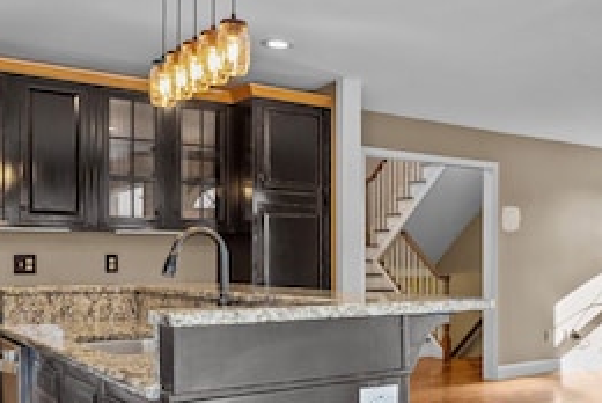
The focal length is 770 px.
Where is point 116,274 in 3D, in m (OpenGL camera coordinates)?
(-1.22, -0.51, -5.41)

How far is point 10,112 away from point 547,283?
5211 millimetres

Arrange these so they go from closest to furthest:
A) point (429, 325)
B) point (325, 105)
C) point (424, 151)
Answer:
point (429, 325)
point (325, 105)
point (424, 151)

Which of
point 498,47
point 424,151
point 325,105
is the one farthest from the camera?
point 424,151

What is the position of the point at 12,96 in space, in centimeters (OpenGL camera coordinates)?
(-166, 60, -485)

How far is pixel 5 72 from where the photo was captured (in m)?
4.84

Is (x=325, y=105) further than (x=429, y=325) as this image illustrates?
Yes

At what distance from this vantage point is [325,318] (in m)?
1.85

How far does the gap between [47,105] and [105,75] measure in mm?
396

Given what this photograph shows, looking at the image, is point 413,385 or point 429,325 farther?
point 413,385

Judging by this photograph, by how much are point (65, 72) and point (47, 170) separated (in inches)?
23.9

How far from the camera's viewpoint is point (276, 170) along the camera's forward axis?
5403mm

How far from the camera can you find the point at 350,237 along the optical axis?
18.3ft

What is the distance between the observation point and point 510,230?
735 cm

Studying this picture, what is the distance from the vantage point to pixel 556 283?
7676 millimetres

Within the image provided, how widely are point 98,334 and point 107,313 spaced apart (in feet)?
6.07

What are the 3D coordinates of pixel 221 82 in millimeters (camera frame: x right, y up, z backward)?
(-271, 418, -2852)

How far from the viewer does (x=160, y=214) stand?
206 inches

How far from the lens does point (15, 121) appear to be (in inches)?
191

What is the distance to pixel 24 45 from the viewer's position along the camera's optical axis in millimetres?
4899

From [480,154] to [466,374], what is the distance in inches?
87.8

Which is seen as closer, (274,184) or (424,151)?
(274,184)

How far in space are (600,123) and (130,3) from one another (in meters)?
4.53
